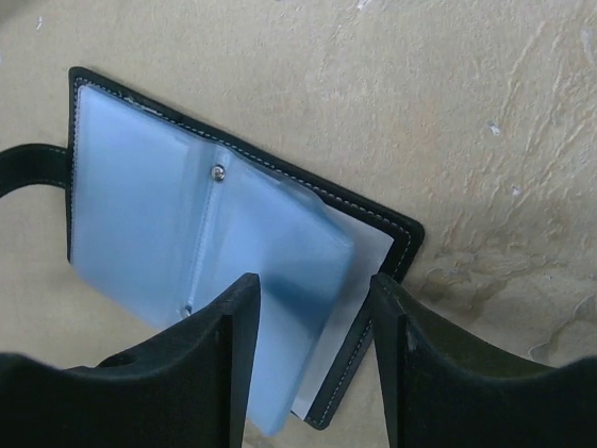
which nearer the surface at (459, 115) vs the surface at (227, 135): The surface at (459, 115).
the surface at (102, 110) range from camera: 0.173 meters.
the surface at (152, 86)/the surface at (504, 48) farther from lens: The surface at (152, 86).
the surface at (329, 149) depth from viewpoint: 0.145 meters.
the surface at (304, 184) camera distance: 0.151 meters.
